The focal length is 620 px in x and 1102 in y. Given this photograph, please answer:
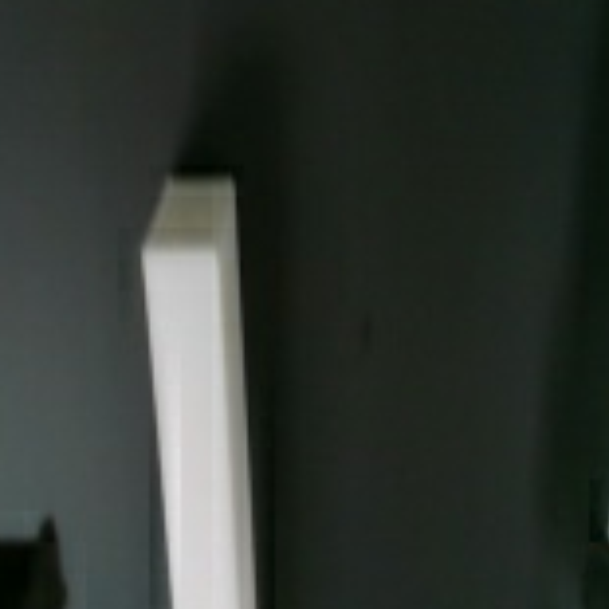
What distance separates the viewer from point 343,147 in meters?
0.186

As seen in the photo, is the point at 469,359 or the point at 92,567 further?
the point at 92,567

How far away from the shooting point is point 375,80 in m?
0.180

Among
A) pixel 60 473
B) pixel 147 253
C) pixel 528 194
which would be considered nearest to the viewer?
pixel 147 253

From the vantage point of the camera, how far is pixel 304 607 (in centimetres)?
22.9

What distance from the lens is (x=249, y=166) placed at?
0.619 ft

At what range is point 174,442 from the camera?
17.8 cm

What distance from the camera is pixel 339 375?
0.205 meters

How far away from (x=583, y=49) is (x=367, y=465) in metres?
0.098

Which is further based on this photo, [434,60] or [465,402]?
[465,402]

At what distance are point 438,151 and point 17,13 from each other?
0.417ft

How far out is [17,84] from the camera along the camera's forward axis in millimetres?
186

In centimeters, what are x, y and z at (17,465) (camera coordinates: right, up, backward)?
(-10.3, -3.2, -22.1)

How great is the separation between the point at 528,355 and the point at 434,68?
2.42 inches

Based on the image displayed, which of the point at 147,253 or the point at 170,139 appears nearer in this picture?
the point at 147,253

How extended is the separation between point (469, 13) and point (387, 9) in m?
0.023

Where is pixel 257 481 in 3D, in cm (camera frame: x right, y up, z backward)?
(-1.6, -3.5, -21.7)

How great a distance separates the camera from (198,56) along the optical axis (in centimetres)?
18.1

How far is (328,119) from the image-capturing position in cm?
18.4

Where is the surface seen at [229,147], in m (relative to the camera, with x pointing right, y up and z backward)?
(-0.023, 0.027, -0.187)

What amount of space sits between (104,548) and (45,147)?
87 mm

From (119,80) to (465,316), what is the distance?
114 millimetres

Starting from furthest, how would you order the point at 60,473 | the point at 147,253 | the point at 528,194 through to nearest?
the point at 60,473
the point at 528,194
the point at 147,253
